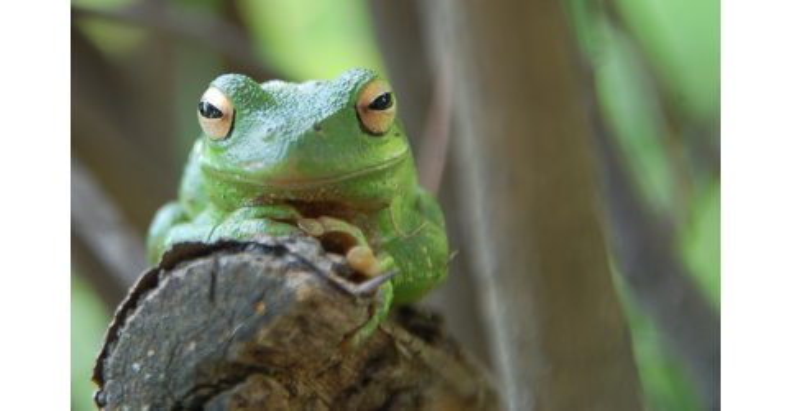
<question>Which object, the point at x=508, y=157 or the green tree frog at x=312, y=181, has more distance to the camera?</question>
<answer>point at x=508, y=157</answer>
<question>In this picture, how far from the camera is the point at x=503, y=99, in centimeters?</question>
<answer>26.0</answer>
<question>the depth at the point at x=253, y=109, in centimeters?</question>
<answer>21.8</answer>
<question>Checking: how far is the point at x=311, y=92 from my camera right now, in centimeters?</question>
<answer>21.9</answer>
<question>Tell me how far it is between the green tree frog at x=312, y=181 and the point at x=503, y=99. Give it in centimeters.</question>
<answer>5.7</answer>
